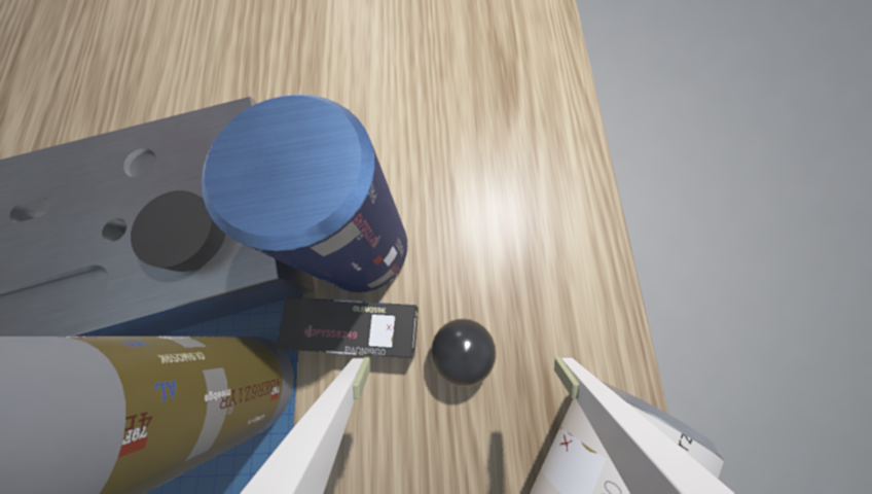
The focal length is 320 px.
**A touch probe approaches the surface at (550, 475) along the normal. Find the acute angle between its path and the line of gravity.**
81°.

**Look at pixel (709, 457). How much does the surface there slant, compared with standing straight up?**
68°.

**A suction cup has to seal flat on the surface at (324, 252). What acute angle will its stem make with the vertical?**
90°.

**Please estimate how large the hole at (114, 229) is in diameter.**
1.5 cm.

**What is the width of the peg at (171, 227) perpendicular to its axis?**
4.4 cm.

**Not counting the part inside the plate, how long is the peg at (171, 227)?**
1.2 cm.

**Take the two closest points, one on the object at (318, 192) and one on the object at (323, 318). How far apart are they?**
0.7 cm.

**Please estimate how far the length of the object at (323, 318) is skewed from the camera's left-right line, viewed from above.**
4°.

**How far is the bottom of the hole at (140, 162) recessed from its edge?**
0.4 cm.

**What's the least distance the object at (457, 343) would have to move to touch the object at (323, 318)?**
1.1 cm.

